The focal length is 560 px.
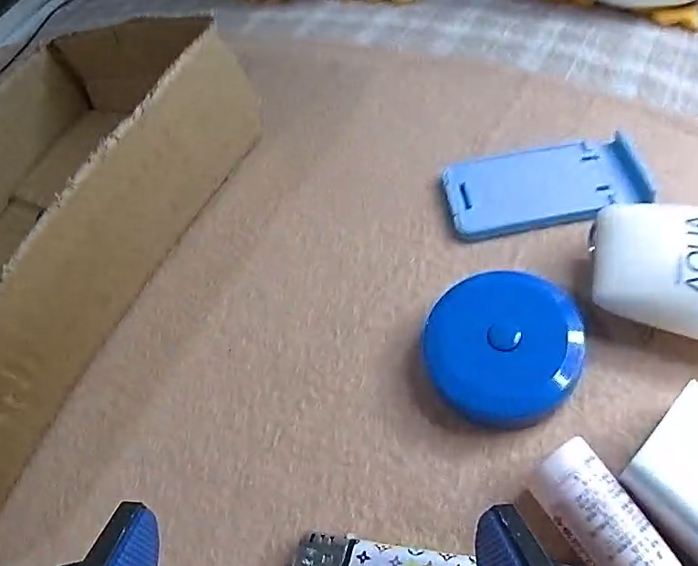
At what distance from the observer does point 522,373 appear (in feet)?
0.502

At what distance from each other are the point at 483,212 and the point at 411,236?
28mm

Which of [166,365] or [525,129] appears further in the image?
[525,129]

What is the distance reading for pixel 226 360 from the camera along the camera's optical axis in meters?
0.197

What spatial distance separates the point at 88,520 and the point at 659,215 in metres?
0.220

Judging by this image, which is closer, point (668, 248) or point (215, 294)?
point (668, 248)

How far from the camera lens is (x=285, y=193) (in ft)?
0.780

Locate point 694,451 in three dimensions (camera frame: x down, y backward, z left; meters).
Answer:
(0.039, -0.119, -0.088)

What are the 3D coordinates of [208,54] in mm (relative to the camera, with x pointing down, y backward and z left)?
(-95, -213, 55)

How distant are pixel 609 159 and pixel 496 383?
11.0cm

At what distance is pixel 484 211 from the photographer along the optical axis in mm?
200

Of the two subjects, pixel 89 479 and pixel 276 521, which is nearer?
pixel 276 521

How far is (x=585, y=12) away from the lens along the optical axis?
0.890 ft

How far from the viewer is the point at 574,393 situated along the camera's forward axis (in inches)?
6.25

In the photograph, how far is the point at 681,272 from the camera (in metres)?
0.145

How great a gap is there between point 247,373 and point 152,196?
81mm

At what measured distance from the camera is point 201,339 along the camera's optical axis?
0.206 metres

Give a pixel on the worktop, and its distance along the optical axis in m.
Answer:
(267, 386), 0.187 m
